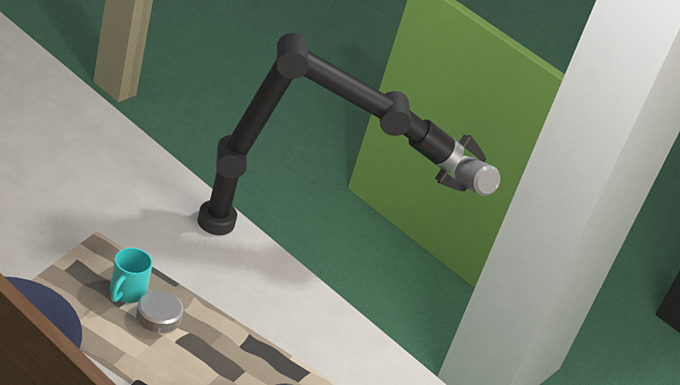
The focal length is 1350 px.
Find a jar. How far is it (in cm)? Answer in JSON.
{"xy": [476, 176], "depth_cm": 266.6}
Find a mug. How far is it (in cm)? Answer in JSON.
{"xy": [130, 275], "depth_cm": 251.0}
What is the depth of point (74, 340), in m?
2.431
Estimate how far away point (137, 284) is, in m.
2.529
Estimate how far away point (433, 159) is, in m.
2.645
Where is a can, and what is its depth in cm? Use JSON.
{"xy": [159, 312], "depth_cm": 251.0}
